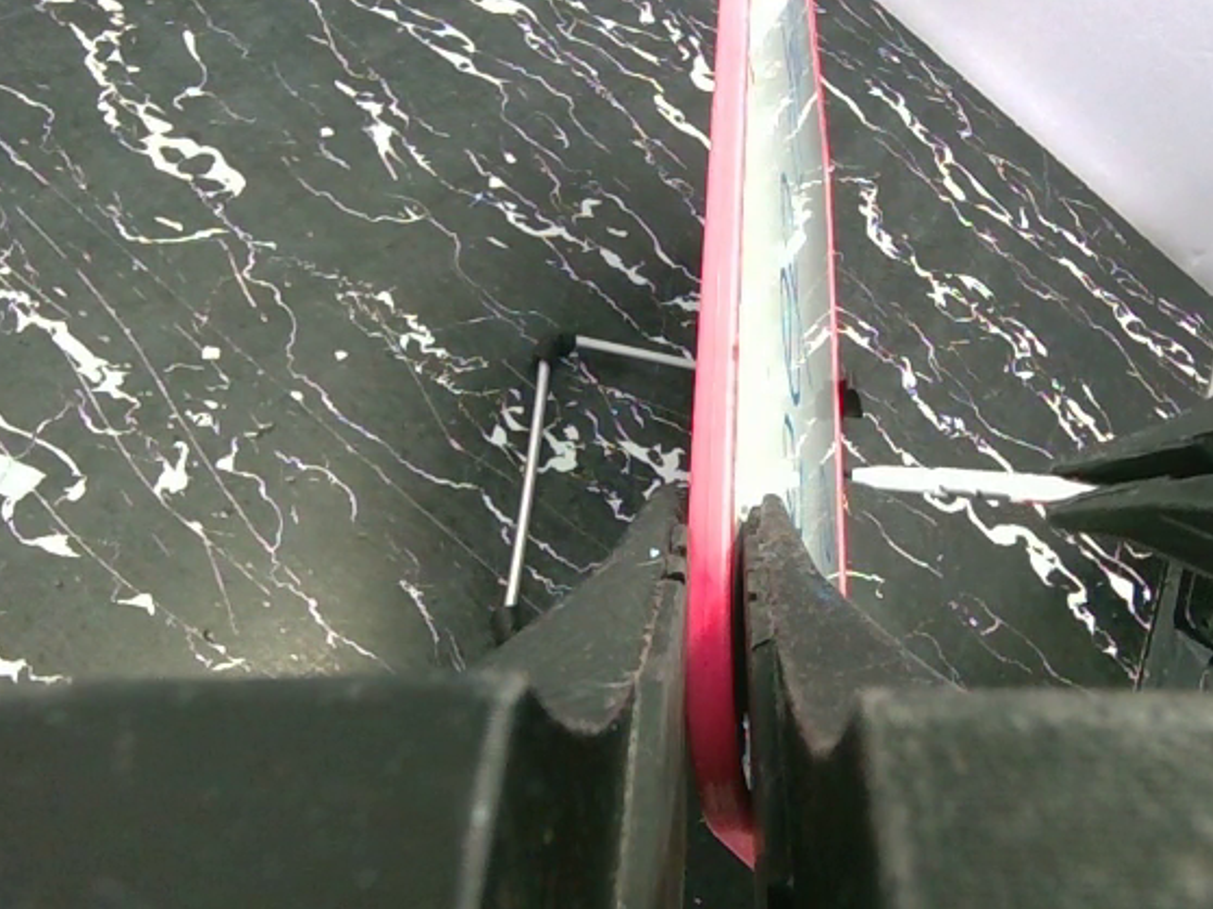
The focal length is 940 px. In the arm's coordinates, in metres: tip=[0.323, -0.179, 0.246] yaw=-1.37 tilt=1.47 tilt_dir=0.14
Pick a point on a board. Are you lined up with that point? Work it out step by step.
Board: pixel (744, 409)
Spot straight below the gripper: (715, 510)
Gap right in the image ≈ -0.004 m
Gap up in the image ≈ 0.008 m
Image right, in the arm's axes = (cos(yaw), sin(yaw)) = (cos(-1.37), sin(-1.37)) = (0.199, -0.980)
Image up, in the arm's axes = (-sin(yaw), cos(yaw)) = (0.980, 0.199)
Move = gap right × image right + gap up × image up = -0.004 × (0.199, -0.980) + 0.008 × (0.980, 0.199) = (0.007, 0.006) m
Target = tip + move = (0.323, -0.179) + (0.007, 0.006) = (0.330, -0.173) m
Distance to move = √(0.007² + 0.006²) = 0.009 m
Lined up (within 0.02 m)? 0.009 < 0.02, so yes
